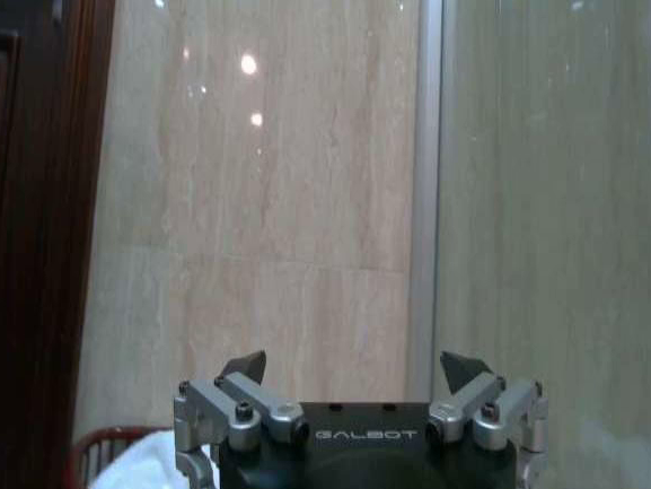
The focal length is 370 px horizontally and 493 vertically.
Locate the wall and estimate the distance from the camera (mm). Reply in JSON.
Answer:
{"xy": [264, 189], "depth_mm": 572}

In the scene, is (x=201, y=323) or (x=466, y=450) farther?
(x=201, y=323)

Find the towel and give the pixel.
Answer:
(139,473)

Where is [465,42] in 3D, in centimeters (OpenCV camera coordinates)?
(22.4, -24.2, 56.8)

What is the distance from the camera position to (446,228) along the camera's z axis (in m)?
0.555

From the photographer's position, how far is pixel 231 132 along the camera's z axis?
22.46 inches

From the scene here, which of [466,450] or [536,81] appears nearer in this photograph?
[466,450]

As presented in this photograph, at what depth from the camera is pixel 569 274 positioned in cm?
33.5

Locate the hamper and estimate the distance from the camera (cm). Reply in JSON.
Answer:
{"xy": [102, 454], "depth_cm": 49.7}

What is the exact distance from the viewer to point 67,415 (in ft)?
1.645

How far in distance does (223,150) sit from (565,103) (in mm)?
452

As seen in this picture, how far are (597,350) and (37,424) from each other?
0.649 metres

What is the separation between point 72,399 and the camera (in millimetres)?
507

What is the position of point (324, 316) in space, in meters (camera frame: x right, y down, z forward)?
(0.000, 0.084, 0.571)

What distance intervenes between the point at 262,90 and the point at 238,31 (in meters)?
0.082

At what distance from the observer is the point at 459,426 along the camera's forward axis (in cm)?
11.7

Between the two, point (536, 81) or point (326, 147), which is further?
point (326, 147)

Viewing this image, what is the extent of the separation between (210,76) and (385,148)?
0.294 m

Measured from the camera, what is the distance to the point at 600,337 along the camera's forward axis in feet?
0.969

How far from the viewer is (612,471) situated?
277mm
